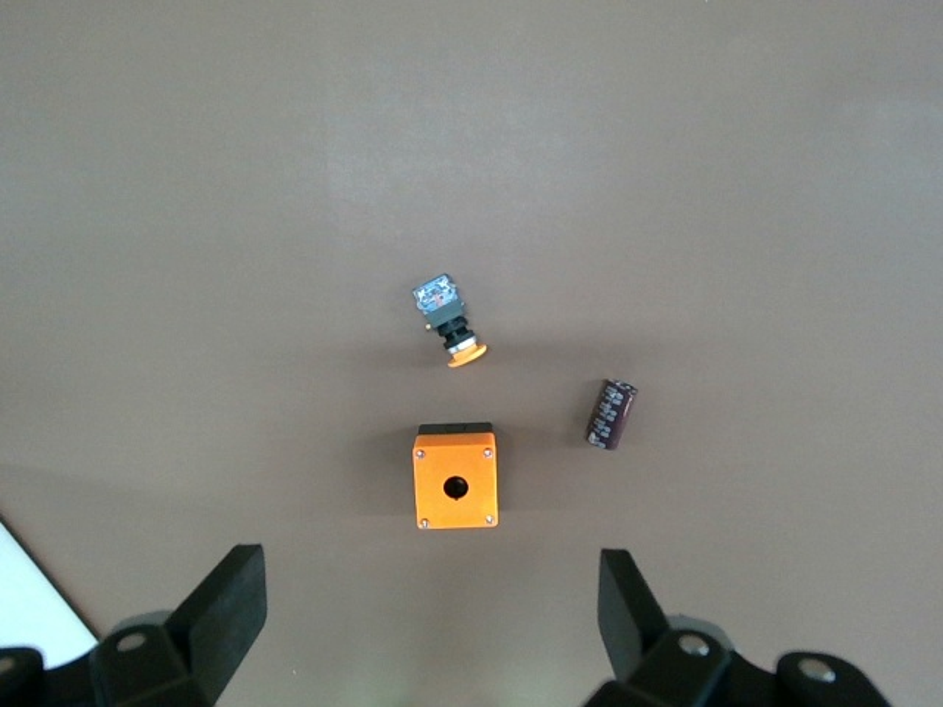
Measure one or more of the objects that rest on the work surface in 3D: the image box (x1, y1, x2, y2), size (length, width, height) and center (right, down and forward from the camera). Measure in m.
orange box: [413, 423, 499, 529], [0.083, 0.071, 0.061], [-0.015, 0.109, 0.530] m
black cylindrical capacitor: [586, 379, 638, 451], [0.063, 0.029, 0.026], [0.130, 0.055, 0.538] m

